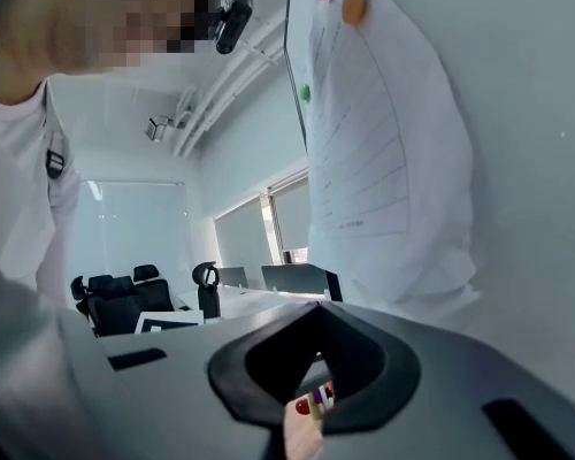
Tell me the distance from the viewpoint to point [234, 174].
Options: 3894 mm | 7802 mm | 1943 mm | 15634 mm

1943 mm

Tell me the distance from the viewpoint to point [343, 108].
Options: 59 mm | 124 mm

124 mm

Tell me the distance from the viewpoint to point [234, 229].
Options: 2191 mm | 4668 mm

2191 mm

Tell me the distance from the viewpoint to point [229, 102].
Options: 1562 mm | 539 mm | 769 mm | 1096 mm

1562 mm

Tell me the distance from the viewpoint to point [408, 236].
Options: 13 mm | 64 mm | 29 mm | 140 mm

64 mm

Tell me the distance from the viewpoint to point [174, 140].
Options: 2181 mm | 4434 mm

2181 mm

